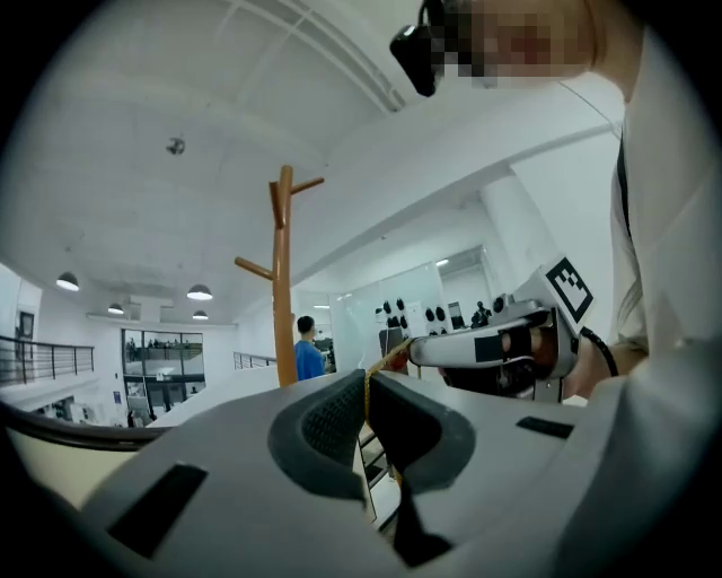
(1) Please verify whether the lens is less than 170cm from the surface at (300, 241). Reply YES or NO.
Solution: NO
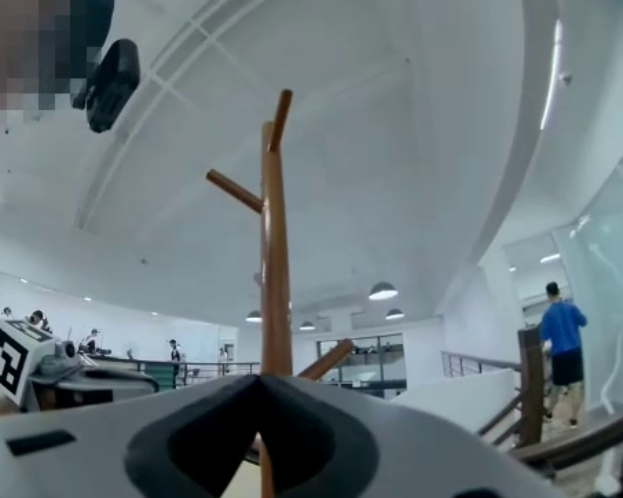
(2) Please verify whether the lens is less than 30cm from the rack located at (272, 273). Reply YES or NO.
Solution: YES
